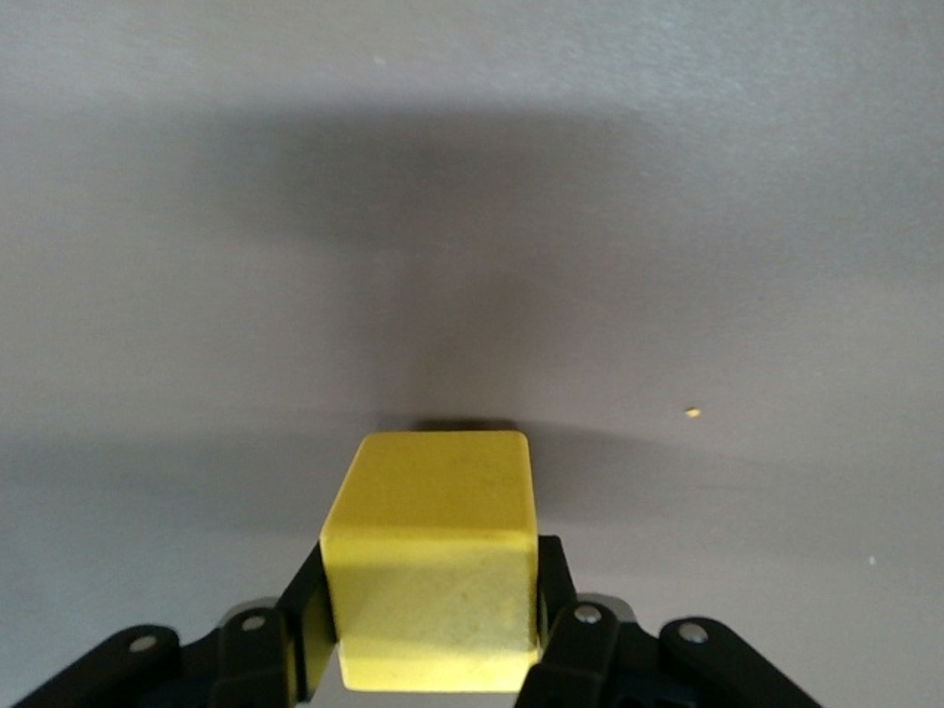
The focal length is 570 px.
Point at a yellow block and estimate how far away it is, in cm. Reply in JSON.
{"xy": [431, 527], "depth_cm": 12.5}
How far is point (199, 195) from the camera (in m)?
0.162
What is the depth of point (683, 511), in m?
0.185
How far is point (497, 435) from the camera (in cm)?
16.5
